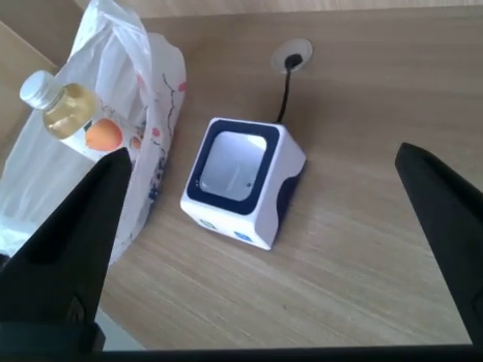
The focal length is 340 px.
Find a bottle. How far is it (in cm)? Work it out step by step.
Position in the image: (84, 123)
Opposite edges: (64, 143), (96, 95)
Apparent span = sqrt((96 - 64)^2 + (143 - 95)^2) = 58 px
Physical span ≈ 6.5 cm
Depth = focal length * physical span / apparent span = 340 * 6.5 / 58 = 38.1 cm
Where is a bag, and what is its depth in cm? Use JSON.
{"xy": [47, 163], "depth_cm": 47.5}
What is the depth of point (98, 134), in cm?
39.0
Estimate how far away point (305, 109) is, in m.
0.404
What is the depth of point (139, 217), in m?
0.414
